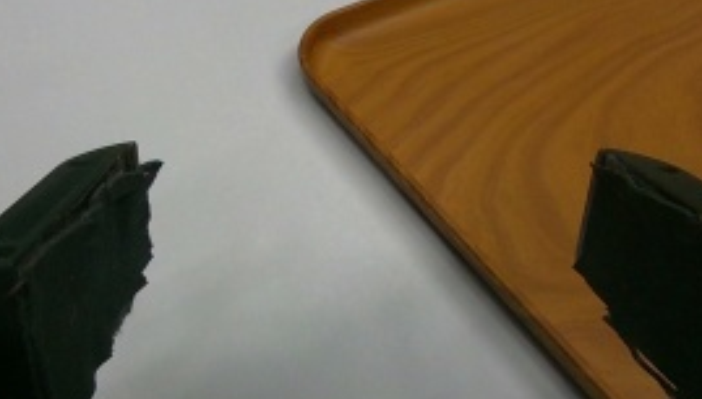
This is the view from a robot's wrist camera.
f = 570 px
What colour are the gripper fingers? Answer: Very dark green or black
When you look at this photo, can you tell me which of the two, the point at <254, 165> or the point at <546, 74>, is positioned farther away from the camera that took it? Answer: point at <546, 74>
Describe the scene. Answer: A wooden tray with a rounded corner and raised edge lies on a plain white surface, partly out of view at the right. Two dark gripper fingers with ragged edges reach in from the left and right sides. Nothing can be seen on the visible part of the tray.
Is it more than 51 cm from the camera to the point at <285, 181>? True or false? Answer: False.
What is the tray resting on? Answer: A white surface
How much greater is the camera distance to the tray at <604, 69> than to the point at <658, 202>? Use cm. Number only. Answer: 17.0
